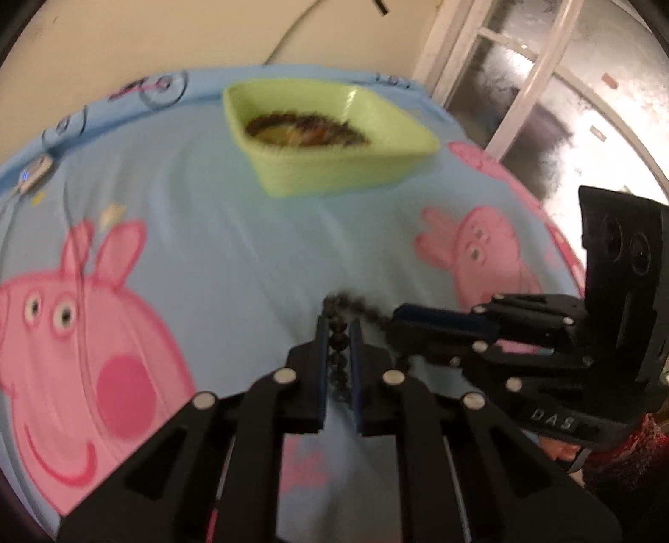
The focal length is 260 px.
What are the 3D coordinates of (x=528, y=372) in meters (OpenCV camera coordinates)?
(0.084, 0.044, 0.084)

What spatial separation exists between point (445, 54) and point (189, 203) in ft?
2.10

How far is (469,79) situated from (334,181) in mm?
559

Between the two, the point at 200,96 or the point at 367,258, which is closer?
the point at 367,258

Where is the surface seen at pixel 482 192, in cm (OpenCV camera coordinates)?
(18.7, -9.9, 28.2)

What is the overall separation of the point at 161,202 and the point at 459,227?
0.26 meters

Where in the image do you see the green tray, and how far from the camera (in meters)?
(333, 176), 0.181 meters

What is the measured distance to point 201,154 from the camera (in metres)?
0.21

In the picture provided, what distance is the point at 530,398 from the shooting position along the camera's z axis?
7.0 cm

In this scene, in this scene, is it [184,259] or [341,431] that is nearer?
[341,431]

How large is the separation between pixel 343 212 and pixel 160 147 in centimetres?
20.4

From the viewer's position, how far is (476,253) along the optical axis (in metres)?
0.21

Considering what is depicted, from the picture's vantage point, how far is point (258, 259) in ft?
0.53

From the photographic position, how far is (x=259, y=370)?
124 millimetres

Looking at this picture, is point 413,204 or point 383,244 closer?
point 383,244

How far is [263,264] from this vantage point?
0.16m

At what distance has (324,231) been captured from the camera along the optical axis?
18.5 cm

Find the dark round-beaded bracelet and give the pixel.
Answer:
(338, 332)

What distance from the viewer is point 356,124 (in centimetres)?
27.8
